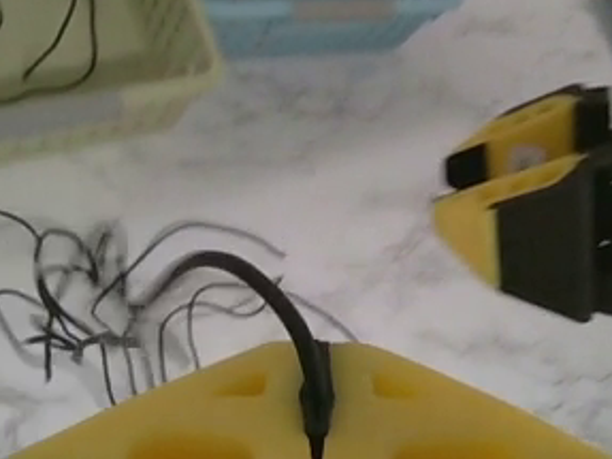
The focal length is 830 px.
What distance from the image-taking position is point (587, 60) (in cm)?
73.3

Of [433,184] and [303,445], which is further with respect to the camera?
[433,184]

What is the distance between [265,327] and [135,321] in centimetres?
8.0

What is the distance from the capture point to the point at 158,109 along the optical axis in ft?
1.616

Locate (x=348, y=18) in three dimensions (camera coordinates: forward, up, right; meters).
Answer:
(0.534, 0.139, 0.028)

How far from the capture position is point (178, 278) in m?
0.507

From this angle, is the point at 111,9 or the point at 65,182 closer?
the point at 65,182

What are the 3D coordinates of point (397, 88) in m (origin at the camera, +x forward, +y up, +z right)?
(0.632, 0.109, 0.070)

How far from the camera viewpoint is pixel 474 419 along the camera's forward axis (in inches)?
2.99

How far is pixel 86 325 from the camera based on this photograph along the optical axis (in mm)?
479

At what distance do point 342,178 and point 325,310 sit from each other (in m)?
0.097

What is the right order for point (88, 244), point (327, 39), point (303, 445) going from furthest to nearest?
point (327, 39) → point (88, 244) → point (303, 445)

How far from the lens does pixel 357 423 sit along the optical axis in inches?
2.95

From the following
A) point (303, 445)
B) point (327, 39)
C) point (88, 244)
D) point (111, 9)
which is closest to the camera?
point (303, 445)

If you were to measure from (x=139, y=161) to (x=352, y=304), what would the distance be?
0.166 meters

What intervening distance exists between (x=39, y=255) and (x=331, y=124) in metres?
0.224

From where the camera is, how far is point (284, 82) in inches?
23.32

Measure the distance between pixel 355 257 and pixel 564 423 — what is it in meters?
0.184

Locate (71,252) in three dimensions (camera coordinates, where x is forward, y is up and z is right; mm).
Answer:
(489, -13, -136)

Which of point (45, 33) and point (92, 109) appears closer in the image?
point (92, 109)

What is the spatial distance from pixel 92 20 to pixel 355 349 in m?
0.494

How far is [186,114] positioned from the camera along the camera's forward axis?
0.551m

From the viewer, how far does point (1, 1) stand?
520 millimetres
